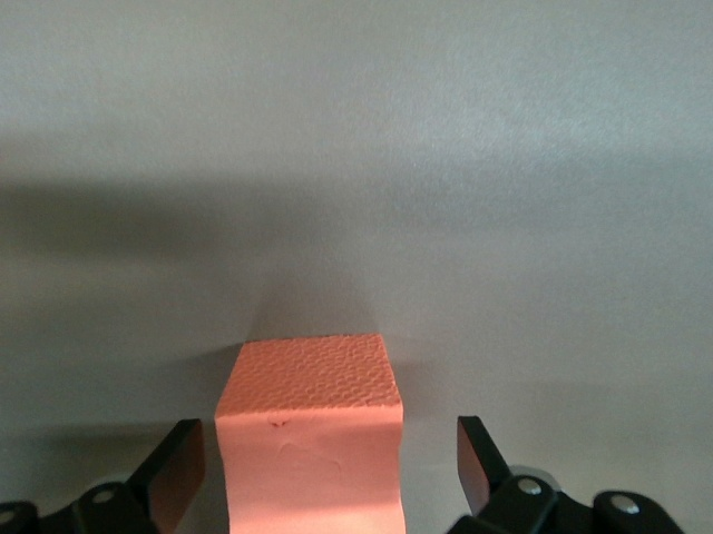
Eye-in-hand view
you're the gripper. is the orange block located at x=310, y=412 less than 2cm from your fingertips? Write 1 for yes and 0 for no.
0

